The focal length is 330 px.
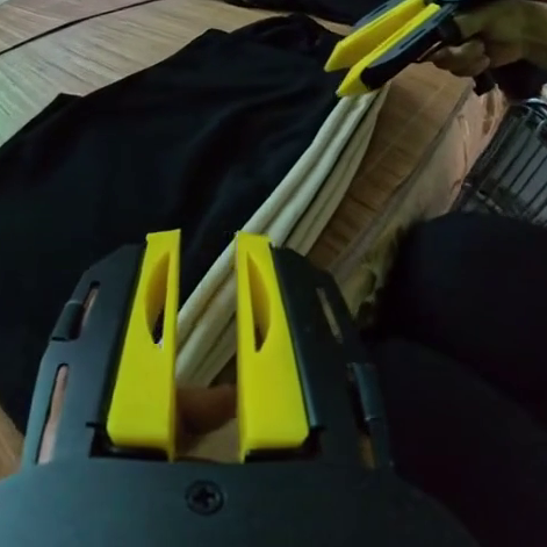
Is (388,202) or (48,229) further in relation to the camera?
(388,202)

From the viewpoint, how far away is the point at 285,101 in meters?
0.405

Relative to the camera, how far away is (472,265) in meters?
0.303

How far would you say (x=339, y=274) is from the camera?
0.990 ft

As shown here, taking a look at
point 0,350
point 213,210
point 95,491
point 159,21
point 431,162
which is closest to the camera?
point 95,491

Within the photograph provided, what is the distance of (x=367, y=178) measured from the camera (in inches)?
14.61

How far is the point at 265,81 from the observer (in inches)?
16.93

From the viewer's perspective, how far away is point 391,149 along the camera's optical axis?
407mm

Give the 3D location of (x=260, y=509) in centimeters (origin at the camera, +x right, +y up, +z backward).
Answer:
(0.0, -4.1, -4.9)

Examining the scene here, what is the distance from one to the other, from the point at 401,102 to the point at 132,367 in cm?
56.6

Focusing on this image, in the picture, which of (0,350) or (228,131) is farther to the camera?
(228,131)

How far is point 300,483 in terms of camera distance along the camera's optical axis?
0.175 ft

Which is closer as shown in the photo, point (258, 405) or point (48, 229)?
point (258, 405)

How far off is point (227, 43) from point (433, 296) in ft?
1.644

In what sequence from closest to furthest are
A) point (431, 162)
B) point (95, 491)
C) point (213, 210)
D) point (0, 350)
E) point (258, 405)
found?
1. point (95, 491)
2. point (258, 405)
3. point (0, 350)
4. point (213, 210)
5. point (431, 162)

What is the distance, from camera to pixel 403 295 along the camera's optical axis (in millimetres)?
349

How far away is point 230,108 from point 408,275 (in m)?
0.298

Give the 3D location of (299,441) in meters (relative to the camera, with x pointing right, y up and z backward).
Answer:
(0.007, -0.036, -0.067)

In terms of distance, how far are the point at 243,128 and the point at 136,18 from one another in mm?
600

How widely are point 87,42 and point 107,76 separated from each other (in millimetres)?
216

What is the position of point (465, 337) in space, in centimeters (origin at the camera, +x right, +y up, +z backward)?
(18.5, -6.2, -28.9)

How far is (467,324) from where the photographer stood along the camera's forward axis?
28.9cm

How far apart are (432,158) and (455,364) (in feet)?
0.936
